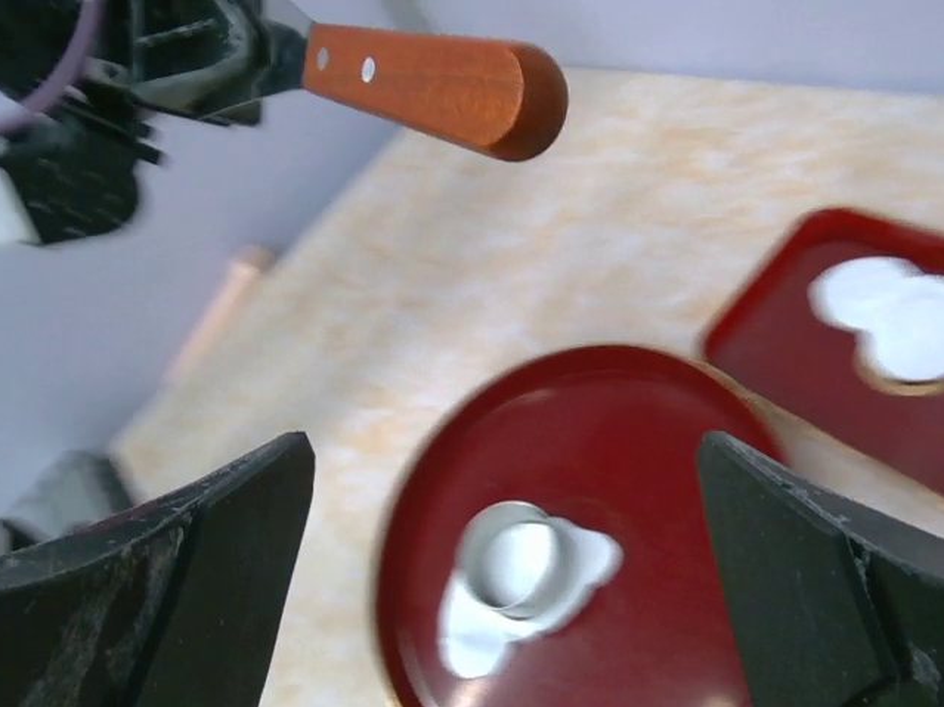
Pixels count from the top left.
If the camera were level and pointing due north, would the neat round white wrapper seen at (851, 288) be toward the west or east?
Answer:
east
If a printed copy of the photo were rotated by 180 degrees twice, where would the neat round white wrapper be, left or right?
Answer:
right
